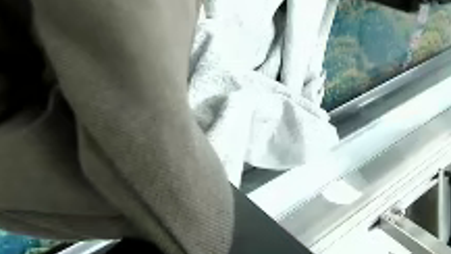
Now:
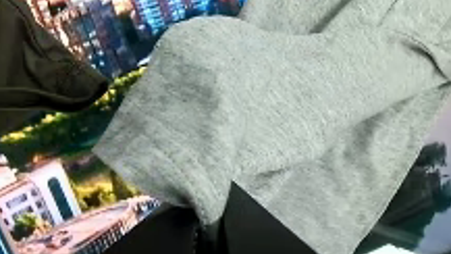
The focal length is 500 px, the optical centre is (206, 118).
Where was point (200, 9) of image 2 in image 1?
out of view
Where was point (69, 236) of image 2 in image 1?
out of view
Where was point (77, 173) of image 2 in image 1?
out of view
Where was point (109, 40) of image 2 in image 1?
out of view
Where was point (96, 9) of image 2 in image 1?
out of view
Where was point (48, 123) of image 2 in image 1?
out of view
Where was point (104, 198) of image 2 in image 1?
out of view
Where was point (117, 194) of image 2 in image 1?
out of view
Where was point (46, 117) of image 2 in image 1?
out of view
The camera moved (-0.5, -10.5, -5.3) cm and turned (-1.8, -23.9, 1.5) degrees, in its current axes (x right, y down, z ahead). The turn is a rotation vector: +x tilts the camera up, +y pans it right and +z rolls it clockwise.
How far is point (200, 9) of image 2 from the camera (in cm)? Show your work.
Same point in image 1: out of view, so can't triangulate
Depth by eye ~ 32.9 cm
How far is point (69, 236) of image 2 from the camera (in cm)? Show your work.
Same point in image 1: out of view, so can't triangulate
Depth by eye ~ 33.7 cm
